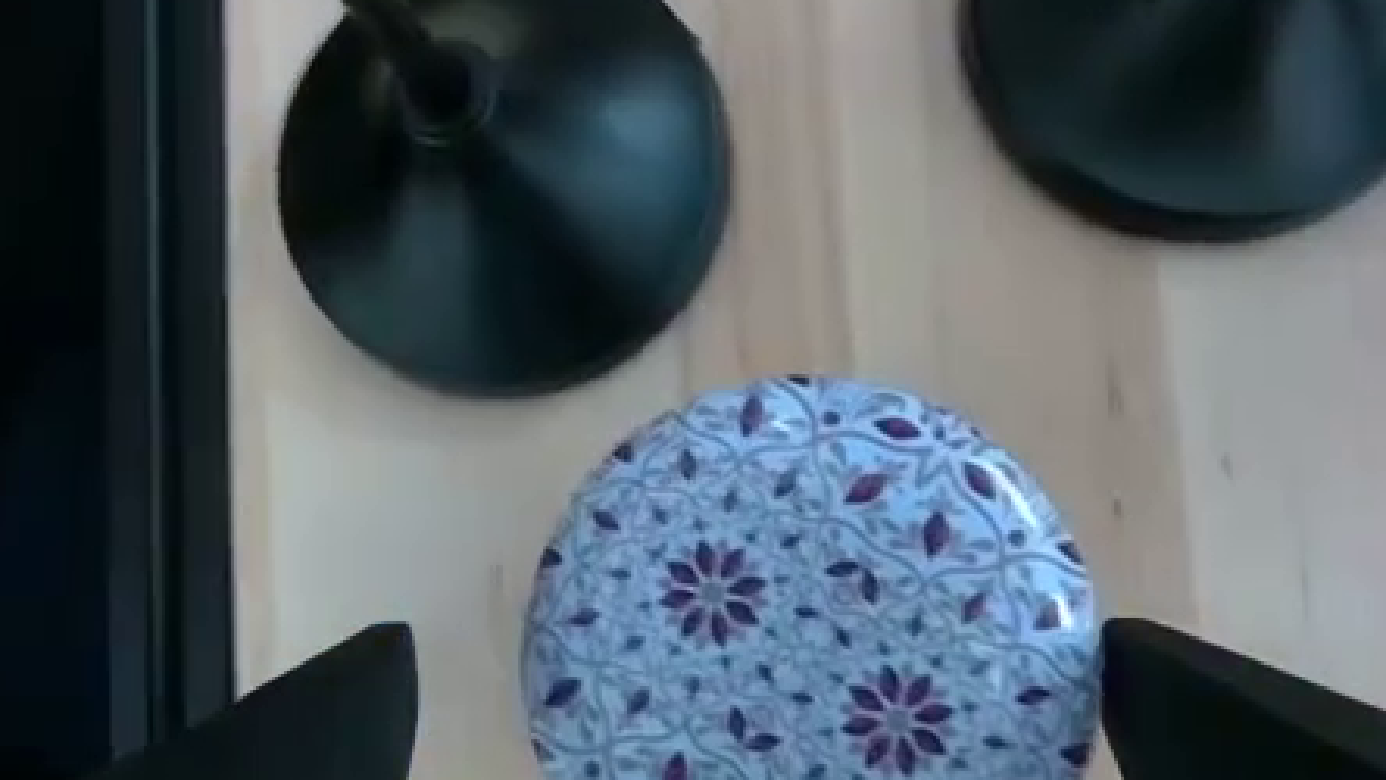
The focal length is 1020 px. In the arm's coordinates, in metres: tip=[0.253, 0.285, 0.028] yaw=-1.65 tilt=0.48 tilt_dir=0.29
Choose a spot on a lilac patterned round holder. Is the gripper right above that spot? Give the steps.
Lilac patterned round holder: at (806, 666)
Where the gripper would land: (787, 678)
Offset right in the picture ≈ 0.003 m
Offset up in the picture ≈ 0.001 m
Picture right, in the arm's axes = (cos(yaw), sin(yaw)) = (cos(-1.65), sin(-1.65)) = (-0.079, -0.997)
Picture up, in the arm's axes = (-sin(yaw), cos(yaw)) = (0.997, -0.079)
Move = offset right × picture right + offset up × picture up = 0.003 × (-0.079, -0.997) + 0.001 × (0.997, -0.079) = (0.001, -0.003) m
Goal = tip + move = (0.253, 0.285) + (0.001, -0.003) = (0.254, 0.282) m
Distance to move = √(0.001² + (-0.003)²) = 0.003 m
Lined up (within 0.02 m)? 0.003 < 0.02, so yes
